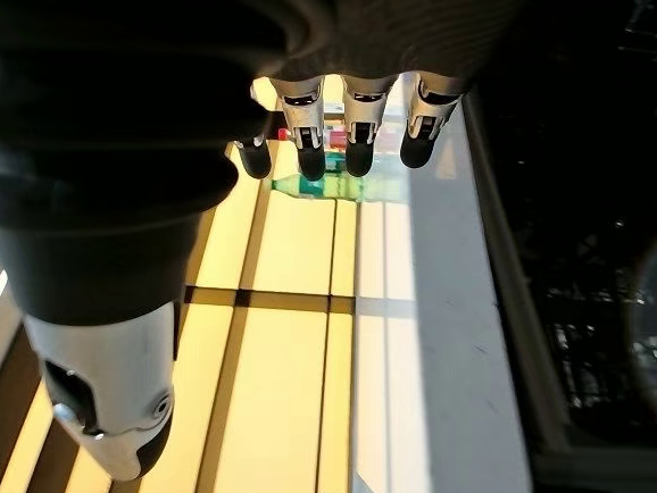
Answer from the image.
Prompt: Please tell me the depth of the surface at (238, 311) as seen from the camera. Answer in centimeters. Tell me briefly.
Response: The surface at (238, 311) has a depth from the camera of 86.0 centimeters.

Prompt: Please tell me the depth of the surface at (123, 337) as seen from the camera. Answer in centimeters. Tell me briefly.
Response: The surface at (123, 337) has a depth from the camera of 7.9 centimeters.

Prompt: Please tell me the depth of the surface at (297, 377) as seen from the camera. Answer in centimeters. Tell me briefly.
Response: The surface at (297, 377) has a depth from the camera of 80.7 centimeters.

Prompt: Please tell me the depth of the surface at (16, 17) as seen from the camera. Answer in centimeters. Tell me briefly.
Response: The surface at (16, 17) has a depth from the camera of 4.7 centimeters.

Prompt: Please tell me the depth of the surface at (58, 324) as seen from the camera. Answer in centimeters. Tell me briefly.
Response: The surface at (58, 324) has a depth from the camera of 7.3 centimeters.

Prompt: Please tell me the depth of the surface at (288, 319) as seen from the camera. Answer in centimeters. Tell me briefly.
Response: The surface at (288, 319) has a depth from the camera of 85.5 centimeters.

